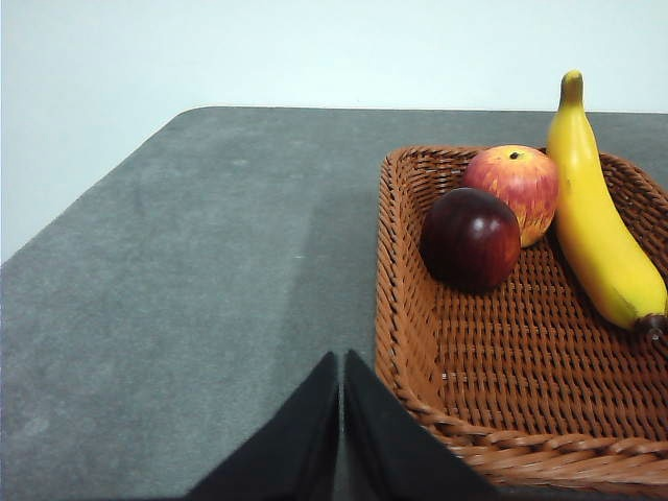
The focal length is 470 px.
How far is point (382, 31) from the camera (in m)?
0.636
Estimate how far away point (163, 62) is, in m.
0.674
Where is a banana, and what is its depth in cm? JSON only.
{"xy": [596, 224], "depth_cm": 31.6}
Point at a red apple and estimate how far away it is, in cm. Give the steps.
Pixel: (513, 185)
Edges: (487, 149), (552, 219)
Apparent size = √((552 - 487)² + (219 - 149)²) = 96 px
True size ≈ 6.9 cm
Distance = focal length × true size / apparent size = 470 × 6.9 / 96 = 33.8 cm
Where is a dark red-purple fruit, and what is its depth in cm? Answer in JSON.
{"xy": [471, 238], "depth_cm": 29.0}
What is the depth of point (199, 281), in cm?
34.1
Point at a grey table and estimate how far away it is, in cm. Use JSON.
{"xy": [188, 302], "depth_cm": 32.1}
